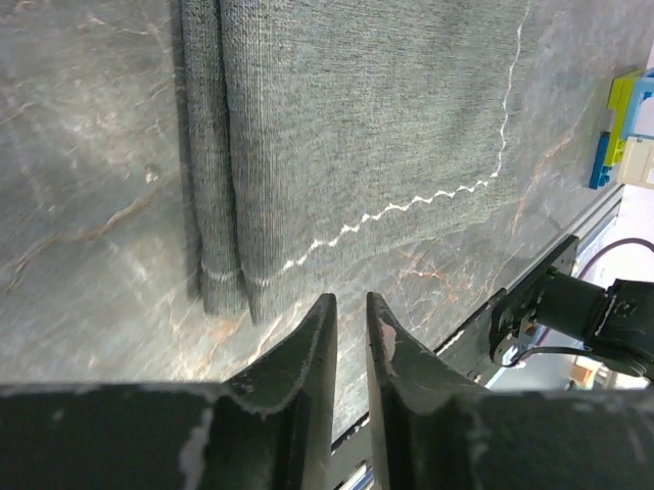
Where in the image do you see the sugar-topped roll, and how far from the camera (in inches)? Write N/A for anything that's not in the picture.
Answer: N/A
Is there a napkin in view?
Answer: yes
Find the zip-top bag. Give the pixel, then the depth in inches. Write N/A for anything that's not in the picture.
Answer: N/A
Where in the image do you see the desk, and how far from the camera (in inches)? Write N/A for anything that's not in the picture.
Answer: (38, 204), 5.4 inches
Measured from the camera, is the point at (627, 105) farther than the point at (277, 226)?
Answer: yes
